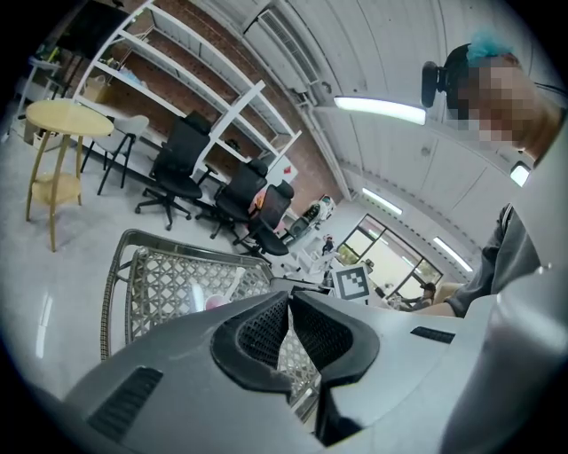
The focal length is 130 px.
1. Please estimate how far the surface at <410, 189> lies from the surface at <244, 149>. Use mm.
3515 millimetres.
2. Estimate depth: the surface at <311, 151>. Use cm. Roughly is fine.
314 centimetres.
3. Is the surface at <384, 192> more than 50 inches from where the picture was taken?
Yes.
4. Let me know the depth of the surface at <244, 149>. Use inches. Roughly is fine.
89 inches.
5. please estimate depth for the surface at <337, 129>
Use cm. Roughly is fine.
254 centimetres.
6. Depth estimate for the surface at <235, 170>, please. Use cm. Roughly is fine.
242 centimetres.
